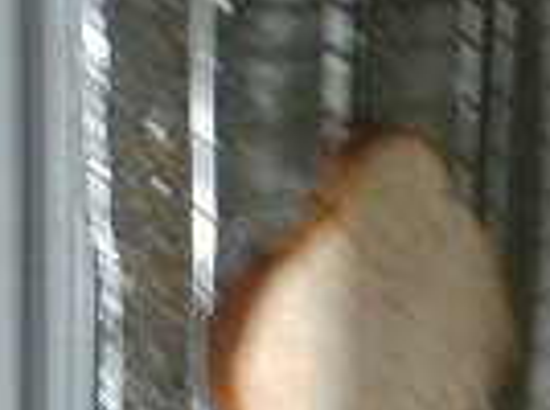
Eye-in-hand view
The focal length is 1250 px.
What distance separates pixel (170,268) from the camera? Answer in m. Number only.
0.331
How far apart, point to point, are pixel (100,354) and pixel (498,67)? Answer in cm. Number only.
21.4
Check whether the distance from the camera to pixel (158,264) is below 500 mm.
Yes
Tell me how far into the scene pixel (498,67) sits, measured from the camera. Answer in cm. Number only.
47.9
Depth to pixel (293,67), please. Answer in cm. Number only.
40.5
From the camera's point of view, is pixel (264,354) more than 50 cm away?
No
